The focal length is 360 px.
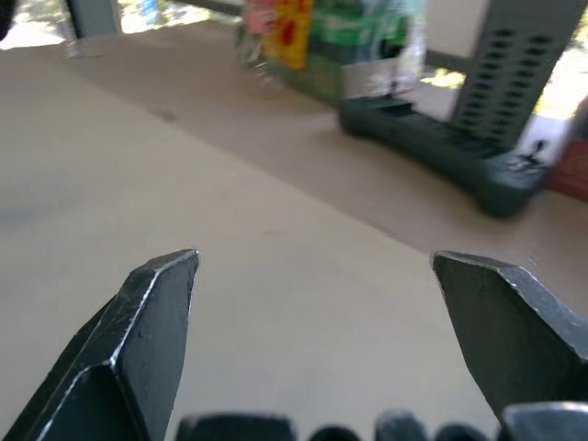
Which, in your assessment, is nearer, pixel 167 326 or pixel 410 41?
pixel 167 326

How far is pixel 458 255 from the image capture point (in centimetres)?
9.4

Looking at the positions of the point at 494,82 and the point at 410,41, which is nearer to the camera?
the point at 494,82

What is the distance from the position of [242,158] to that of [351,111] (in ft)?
0.375

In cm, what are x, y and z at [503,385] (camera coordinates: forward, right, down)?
(7.2, 4.2, 3.4)

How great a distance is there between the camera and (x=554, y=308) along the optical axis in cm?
6.4

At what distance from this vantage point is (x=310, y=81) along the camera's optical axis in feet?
1.335

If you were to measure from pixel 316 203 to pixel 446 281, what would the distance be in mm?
174

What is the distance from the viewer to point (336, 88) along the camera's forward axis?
0.389m

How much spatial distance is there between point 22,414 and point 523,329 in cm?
8.4

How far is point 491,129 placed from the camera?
0.941 feet

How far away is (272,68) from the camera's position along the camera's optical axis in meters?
0.434

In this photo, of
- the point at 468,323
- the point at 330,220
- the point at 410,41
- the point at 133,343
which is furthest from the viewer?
the point at 410,41

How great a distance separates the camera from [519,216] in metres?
0.272

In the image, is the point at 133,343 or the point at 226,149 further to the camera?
the point at 226,149

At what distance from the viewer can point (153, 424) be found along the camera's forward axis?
6.6cm

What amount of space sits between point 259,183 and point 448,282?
0.205m

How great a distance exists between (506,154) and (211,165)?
23.6 cm

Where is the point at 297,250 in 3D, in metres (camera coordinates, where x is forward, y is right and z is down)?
(0.228, 0.001, 0.020)

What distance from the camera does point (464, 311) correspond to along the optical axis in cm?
8.7

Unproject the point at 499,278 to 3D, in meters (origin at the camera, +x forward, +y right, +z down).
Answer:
(0.074, 0.042, 0.013)

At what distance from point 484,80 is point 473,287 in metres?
0.252

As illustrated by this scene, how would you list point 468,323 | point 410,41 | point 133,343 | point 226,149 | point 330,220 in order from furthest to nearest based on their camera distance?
1. point 410,41
2. point 226,149
3. point 330,220
4. point 468,323
5. point 133,343
